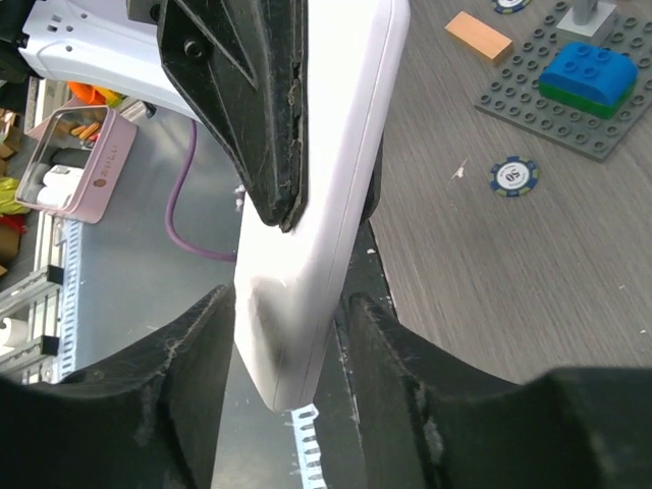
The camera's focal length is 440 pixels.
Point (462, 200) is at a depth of 43 cm.
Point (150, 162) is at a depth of 67 cm.
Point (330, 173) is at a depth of 11 cm.
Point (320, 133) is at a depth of 11 cm.
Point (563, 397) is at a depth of 3 cm.
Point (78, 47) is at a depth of 38 cm.
